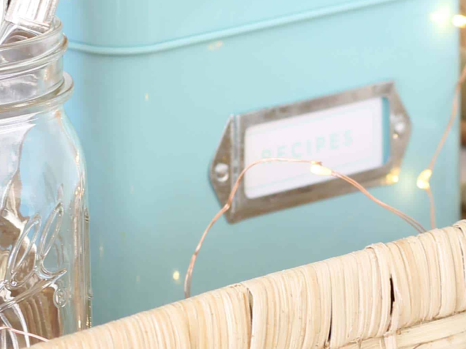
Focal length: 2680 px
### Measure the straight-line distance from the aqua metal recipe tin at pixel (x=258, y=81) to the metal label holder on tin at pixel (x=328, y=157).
approx. 42 millimetres

